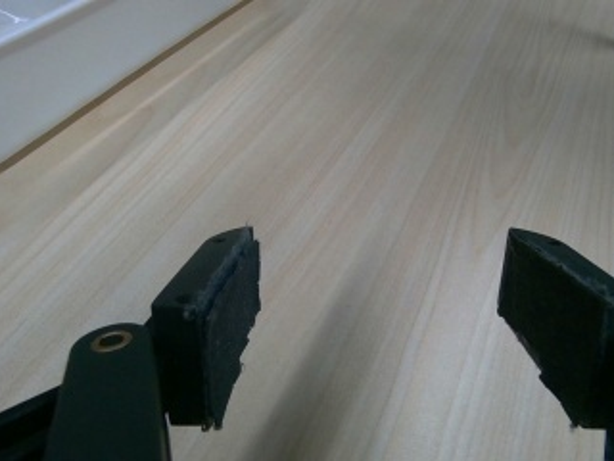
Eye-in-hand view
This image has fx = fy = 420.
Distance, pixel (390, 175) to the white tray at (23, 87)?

around 152 mm

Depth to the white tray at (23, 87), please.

around 154 mm

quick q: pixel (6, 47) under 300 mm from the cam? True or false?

true

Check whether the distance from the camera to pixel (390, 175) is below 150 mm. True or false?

false

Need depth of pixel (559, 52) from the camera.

around 294 mm

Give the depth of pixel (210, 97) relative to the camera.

around 214 mm

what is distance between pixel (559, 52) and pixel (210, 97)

around 259 mm

